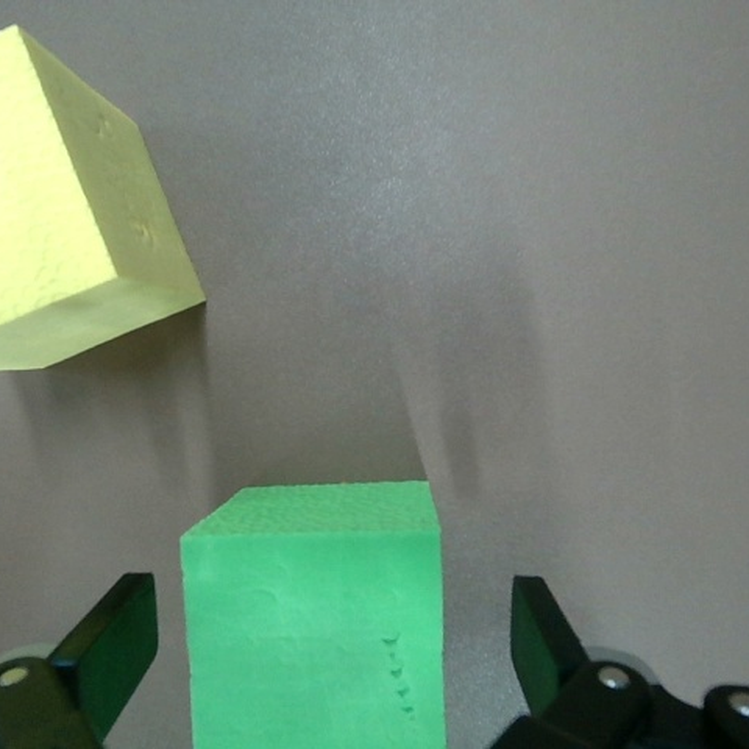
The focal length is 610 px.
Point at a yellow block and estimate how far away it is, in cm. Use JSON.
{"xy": [25, 245], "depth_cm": 13.3}
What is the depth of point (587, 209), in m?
0.189
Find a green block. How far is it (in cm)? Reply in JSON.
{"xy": [312, 584], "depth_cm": 13.6}
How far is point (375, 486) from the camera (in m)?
0.190
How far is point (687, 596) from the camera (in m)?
0.194
